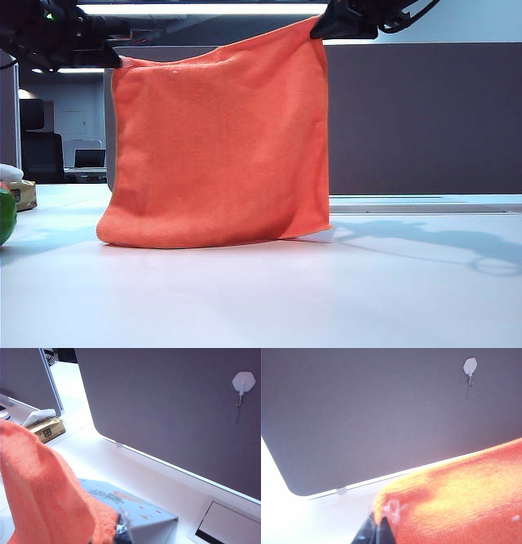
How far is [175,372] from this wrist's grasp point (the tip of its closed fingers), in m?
0.319

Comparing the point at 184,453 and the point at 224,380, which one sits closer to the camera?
the point at 224,380

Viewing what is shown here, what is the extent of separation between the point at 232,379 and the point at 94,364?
0.325m

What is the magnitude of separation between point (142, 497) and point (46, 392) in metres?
0.584

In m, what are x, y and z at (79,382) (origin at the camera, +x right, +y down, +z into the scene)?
(-0.351, -0.409, 1.211)

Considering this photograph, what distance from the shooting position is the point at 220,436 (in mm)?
360

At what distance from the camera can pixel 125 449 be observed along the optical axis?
59.9 cm

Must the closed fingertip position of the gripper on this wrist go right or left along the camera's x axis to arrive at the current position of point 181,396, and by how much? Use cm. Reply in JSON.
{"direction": "right", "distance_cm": 10.5}

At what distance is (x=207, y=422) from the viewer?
1.184ft

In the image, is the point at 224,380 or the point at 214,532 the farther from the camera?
the point at 214,532

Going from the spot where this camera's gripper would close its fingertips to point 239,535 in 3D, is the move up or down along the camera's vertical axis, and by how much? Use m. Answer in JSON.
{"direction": "down", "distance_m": 0.132}

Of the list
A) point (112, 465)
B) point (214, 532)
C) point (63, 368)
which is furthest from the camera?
point (63, 368)

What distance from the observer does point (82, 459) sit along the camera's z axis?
0.571 meters

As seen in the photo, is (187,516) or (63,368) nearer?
(187,516)

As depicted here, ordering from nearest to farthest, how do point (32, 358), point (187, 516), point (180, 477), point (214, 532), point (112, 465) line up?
point (214, 532), point (187, 516), point (180, 477), point (112, 465), point (32, 358)

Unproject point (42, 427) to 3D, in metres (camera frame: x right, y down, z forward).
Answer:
(-0.307, -0.061, 0.634)

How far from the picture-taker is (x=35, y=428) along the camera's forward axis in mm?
631

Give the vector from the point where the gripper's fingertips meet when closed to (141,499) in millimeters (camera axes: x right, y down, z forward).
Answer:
(29, 89, 339)

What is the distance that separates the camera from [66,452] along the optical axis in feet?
2.005

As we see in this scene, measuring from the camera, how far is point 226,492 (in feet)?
1.410

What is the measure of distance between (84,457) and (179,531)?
348 millimetres

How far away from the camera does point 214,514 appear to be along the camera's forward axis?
388mm

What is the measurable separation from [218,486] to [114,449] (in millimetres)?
322

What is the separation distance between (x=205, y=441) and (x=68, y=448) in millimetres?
442

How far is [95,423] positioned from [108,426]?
0.062 meters

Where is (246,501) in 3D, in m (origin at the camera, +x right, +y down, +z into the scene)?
(0.248, 0.122, 0.405)

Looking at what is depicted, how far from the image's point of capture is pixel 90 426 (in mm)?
730
